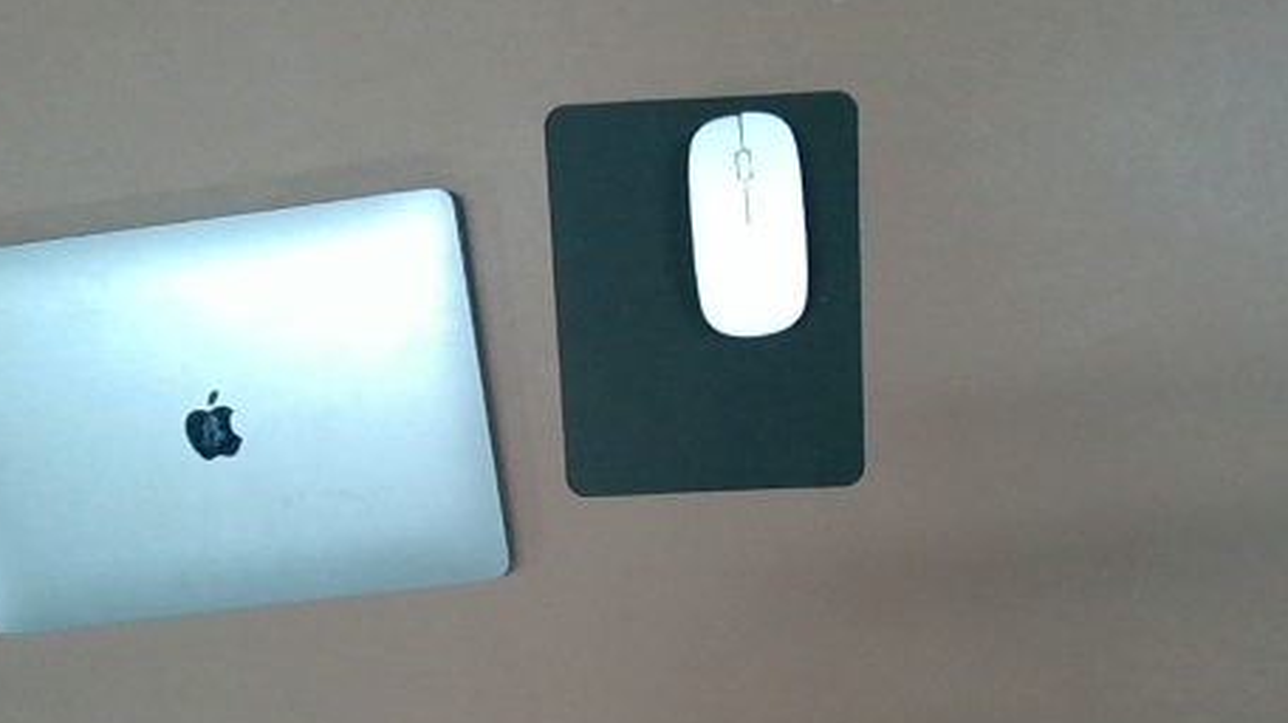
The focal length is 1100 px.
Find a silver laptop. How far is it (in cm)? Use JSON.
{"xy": [199, 416], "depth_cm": 60.3}
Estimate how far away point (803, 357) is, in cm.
59.8
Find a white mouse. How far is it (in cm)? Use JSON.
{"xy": [749, 244], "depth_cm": 56.5}
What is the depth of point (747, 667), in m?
0.630
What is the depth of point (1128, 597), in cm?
61.9
